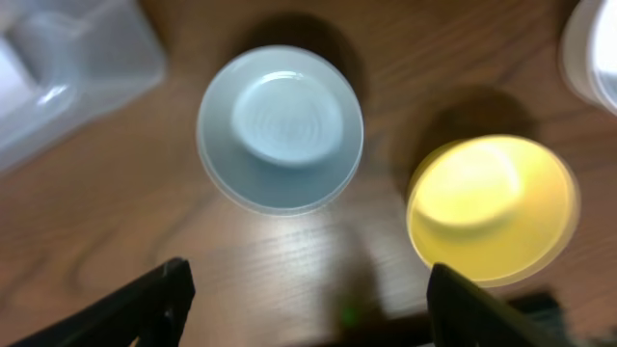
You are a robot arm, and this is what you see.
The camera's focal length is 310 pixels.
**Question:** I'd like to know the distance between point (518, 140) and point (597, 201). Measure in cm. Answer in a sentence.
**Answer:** A string stretched from point (518, 140) to point (597, 201) would measure 12.4 centimetres.

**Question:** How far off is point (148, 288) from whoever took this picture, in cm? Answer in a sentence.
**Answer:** The range from the camera to point (148, 288) is 7.2 centimetres.

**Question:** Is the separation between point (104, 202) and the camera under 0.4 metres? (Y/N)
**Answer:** Y

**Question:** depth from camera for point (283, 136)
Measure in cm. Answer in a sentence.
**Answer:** Point (283, 136) sits 27.0 centimetres from the camera.

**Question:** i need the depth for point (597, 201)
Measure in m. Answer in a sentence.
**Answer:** Measured from the camera, point (597, 201) is 0.267 metres away.

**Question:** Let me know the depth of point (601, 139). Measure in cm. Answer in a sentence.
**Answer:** The distance between the lens and point (601, 139) is 25.3 centimetres.

